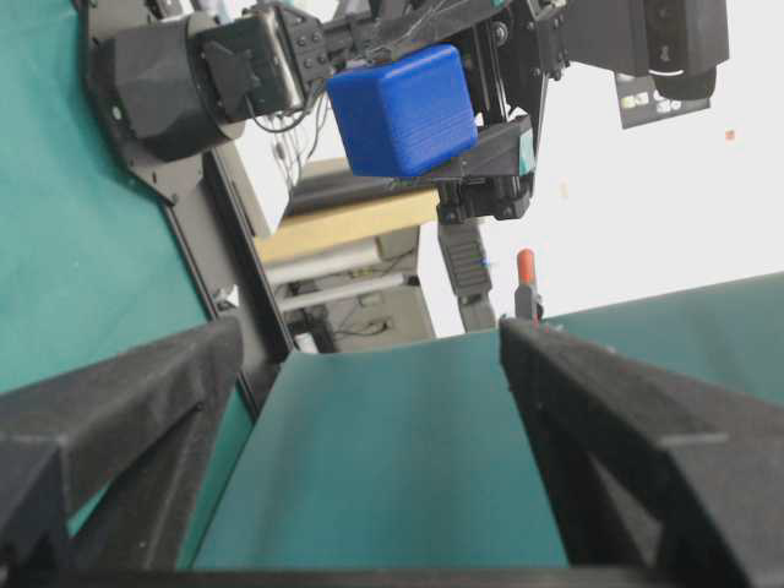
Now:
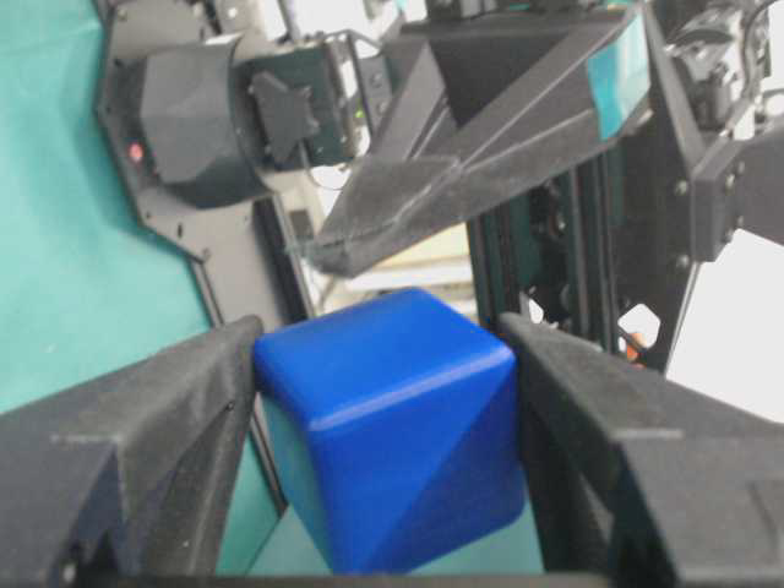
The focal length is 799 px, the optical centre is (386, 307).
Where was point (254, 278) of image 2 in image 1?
[210, 224]
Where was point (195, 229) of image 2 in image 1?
[165, 178]
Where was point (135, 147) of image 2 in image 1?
[115, 109]
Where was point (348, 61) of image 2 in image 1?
[278, 27]
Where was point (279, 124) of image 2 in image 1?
[228, 82]
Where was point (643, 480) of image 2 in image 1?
on the gripper
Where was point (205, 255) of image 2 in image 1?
[174, 199]
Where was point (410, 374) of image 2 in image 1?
[416, 74]
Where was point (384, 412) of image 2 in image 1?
[408, 86]
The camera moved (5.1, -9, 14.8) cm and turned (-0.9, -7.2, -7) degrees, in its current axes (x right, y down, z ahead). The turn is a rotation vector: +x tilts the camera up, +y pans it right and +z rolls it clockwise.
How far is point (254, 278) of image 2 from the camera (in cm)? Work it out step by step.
Same point in image 1: (210, 224)
Lens distortion: small
With the camera's turn undone = (210, 224) rotated by (0.9, 7.2, 7) degrees = (324, 199)
Disparity in y = 199 - 278 = -79 px
Pixels from centre = 199 - 307 = -108 px
Depth = (focal length * move down - pixels from centre * move ahead) / disparity = (799 * (-9) - (-108) * 14.8) / (-79) = (-7191 - (-1598.4)) / (-79) = -5592.6 / (-79) = 70.8 cm
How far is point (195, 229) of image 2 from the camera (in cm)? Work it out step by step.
Same point in image 1: (165, 178)
Lens distortion: small
With the camera's turn undone = (165, 178) rotated by (0.9, 7.2, 7) degrees = (287, 149)
Disparity in x = 287 - 195 = 92 px
Pixels from centre = 287 - 386 = -99 px
Depth = (focal length * move right - pixels from centre * move ahead) / disparity = (799 * 5.1 - (-99) * 14.8) / 92 = (4074.9 - (-1465.2)) / 92 = 5540.1 / 92 = 60.2 cm
